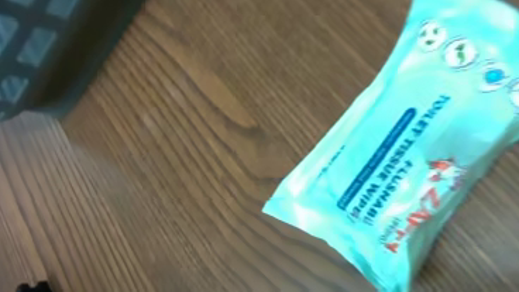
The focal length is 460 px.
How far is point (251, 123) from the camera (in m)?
0.255
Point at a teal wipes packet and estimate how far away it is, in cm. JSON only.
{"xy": [475, 82], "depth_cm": 17.0}
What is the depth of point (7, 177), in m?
0.371
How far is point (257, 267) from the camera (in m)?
0.247
